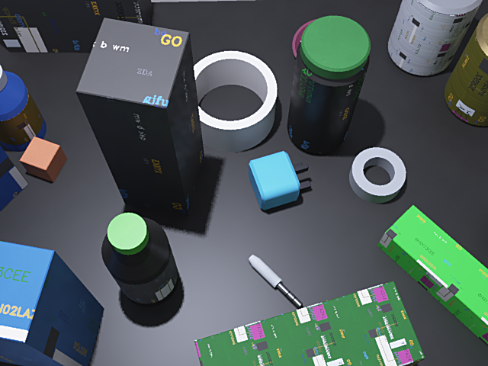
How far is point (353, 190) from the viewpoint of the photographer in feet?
2.069

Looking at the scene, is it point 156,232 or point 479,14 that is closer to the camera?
point 156,232

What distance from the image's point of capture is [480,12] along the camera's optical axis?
73.0 cm

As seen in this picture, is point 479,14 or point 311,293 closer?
point 311,293

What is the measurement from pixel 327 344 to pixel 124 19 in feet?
1.293

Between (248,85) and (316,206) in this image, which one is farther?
(248,85)

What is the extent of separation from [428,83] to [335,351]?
13.72 inches

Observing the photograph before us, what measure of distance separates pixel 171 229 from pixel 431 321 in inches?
10.44

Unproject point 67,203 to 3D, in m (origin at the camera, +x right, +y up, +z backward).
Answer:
(-0.179, -0.021, -0.624)

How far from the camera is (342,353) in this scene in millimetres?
476

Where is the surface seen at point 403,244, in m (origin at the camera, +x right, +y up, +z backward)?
(0.148, -0.057, -0.567)

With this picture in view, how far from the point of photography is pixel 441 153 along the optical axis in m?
0.650

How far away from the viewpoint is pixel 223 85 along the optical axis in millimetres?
684

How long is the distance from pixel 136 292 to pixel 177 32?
0.223 meters

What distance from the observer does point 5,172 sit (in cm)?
58.9

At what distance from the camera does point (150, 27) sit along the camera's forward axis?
462mm

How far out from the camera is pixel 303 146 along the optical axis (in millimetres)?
637
